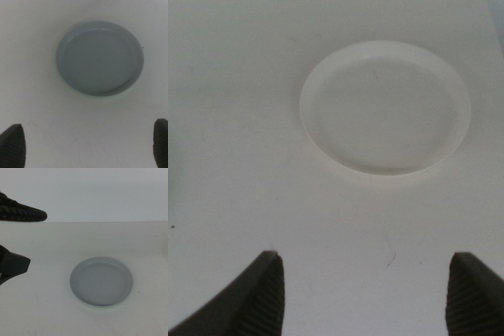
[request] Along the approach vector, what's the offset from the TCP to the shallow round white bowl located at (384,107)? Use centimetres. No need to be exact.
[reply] 37 cm more.
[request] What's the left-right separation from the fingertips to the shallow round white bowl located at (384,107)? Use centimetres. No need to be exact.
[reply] It's 4 cm right.
